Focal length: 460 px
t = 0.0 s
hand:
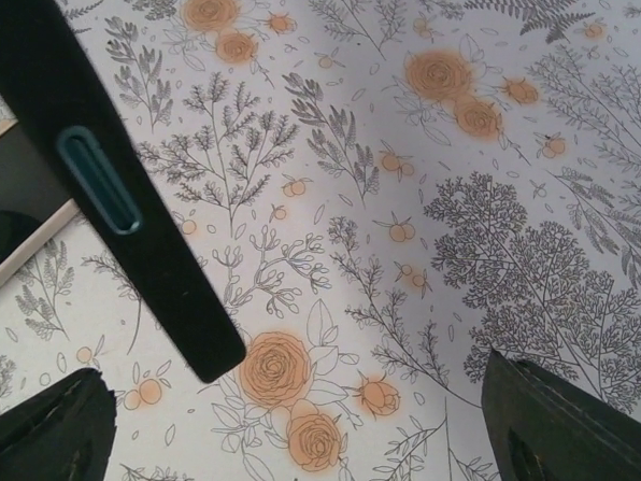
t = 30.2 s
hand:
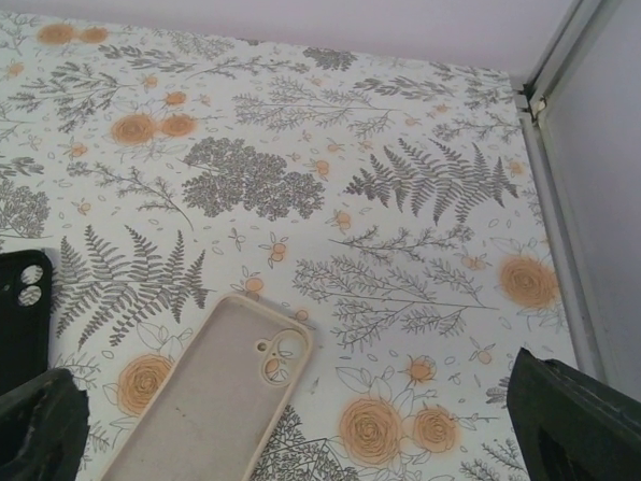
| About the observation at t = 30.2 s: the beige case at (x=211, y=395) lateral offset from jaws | 2.4 inches left. |
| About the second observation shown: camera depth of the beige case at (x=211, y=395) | 11.7 inches. |
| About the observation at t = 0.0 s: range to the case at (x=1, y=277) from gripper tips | 9.2 inches. |
